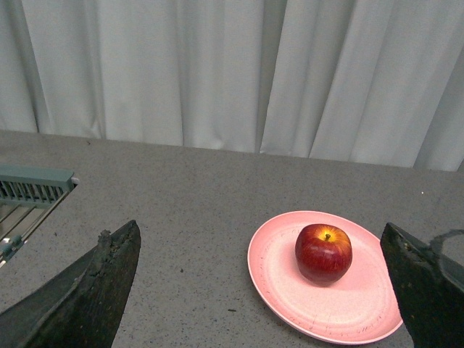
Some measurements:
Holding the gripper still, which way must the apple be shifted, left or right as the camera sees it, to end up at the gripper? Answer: left
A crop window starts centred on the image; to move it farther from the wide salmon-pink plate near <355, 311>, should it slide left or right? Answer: left
